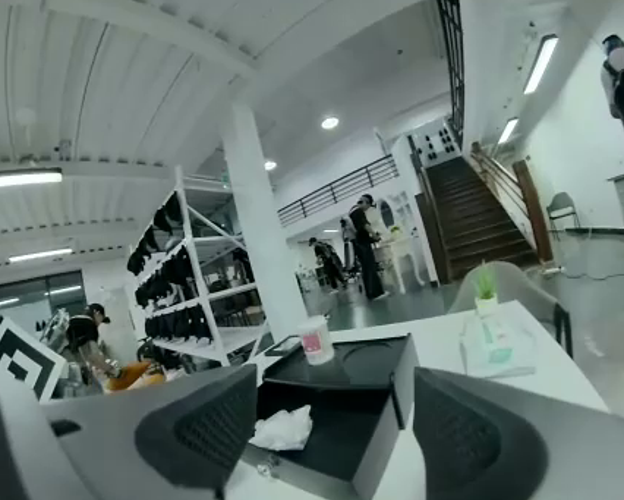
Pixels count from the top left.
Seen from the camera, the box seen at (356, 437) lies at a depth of 0.21 m.
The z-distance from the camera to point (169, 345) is 2.23 m.
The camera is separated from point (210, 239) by 1.65 m.
